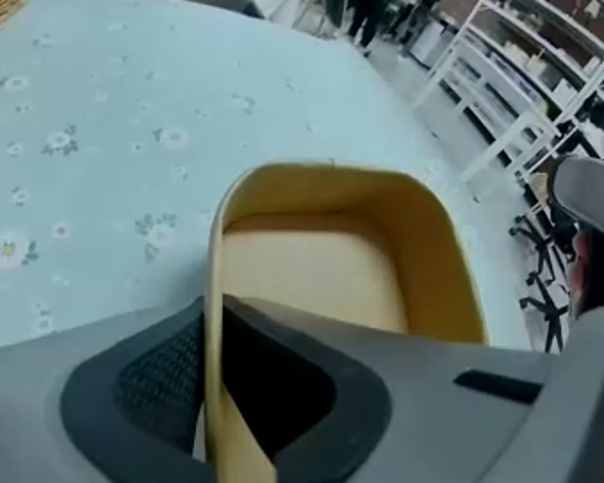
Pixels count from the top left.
* **point (152,191) depth estimate:** 14.2cm
* **line length point (152,191) to point (88,193):** 3.9cm
* **point (132,107) depth value:** 15.6cm
